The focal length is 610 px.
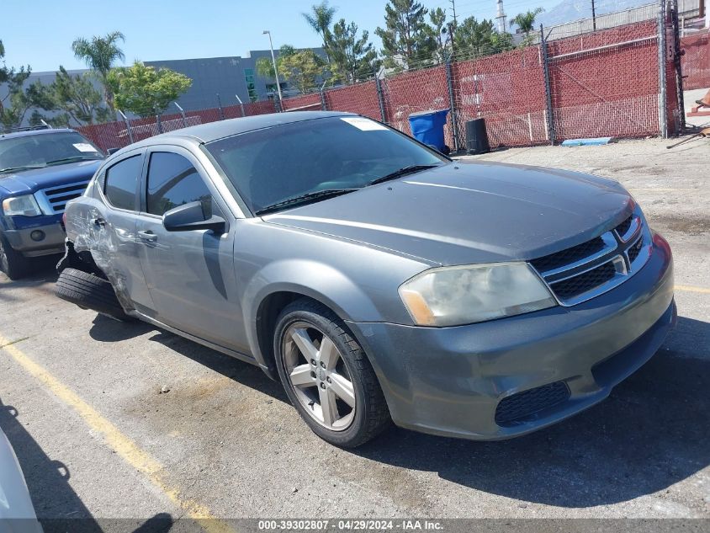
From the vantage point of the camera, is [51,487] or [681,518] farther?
[51,487]

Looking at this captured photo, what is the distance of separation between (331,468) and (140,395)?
1.84 m

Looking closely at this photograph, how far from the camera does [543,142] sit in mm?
13643

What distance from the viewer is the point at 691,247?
17.8 feet

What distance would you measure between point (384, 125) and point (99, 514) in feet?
10.5

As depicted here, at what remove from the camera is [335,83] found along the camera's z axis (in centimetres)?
6259

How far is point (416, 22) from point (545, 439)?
2693 inches

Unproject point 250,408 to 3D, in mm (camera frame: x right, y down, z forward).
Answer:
(-645, 876, 3769)

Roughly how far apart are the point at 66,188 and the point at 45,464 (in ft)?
17.1

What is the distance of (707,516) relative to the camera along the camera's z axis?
231 centimetres

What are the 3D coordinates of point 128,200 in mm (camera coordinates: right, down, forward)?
(-1675, -485, 4522)

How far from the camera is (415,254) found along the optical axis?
2.62 meters

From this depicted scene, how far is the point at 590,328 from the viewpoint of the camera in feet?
8.24

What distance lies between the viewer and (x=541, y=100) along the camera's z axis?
43.9 ft

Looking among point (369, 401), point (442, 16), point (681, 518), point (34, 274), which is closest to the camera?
point (681, 518)

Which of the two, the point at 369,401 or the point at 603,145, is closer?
the point at 369,401

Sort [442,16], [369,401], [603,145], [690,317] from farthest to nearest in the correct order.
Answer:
[442,16], [603,145], [690,317], [369,401]

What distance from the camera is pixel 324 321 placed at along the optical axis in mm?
2869

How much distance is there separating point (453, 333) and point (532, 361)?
0.33m

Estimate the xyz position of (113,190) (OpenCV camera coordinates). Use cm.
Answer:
(-190, -60, 482)

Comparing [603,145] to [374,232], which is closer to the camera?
[374,232]

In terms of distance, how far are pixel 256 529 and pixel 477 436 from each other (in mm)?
1051

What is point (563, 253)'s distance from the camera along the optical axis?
263 cm
